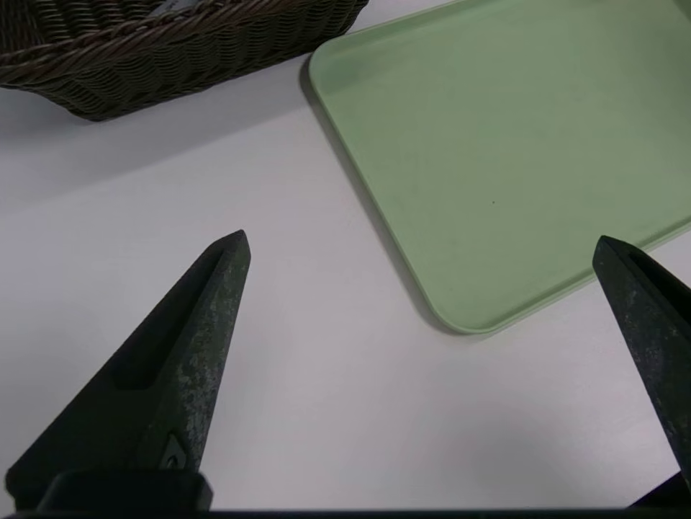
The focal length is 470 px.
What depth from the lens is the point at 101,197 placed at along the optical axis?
1.147 feet

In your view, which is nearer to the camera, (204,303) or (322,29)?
(204,303)

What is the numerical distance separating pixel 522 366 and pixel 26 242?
0.356m

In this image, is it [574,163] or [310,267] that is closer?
[310,267]

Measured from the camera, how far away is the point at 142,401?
0.243ft

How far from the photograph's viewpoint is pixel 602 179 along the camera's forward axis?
1.196 ft

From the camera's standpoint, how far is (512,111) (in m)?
0.383

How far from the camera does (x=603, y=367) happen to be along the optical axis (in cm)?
31.7

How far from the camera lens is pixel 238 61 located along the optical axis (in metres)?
0.364

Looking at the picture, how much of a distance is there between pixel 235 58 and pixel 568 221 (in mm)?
286

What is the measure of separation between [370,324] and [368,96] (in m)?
0.188

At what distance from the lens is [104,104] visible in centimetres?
34.2

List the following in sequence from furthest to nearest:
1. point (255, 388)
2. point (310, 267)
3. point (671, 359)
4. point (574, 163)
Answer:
point (574, 163) > point (310, 267) > point (255, 388) > point (671, 359)

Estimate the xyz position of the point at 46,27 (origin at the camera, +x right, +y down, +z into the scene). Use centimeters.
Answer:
(-23.4, -18.3, 38.4)

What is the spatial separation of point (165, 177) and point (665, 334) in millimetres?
342

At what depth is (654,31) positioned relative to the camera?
41.8 centimetres

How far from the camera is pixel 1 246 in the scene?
33.6 cm

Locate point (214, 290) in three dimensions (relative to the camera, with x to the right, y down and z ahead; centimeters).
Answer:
(-2.7, 0.6, 10.0)

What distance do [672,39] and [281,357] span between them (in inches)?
18.12

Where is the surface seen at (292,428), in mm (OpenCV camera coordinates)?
(-33, 109, 301)

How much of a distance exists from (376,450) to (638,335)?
0.759 feet

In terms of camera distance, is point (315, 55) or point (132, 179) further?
point (315, 55)

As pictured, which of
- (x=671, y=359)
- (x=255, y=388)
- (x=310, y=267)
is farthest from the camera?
(x=310, y=267)
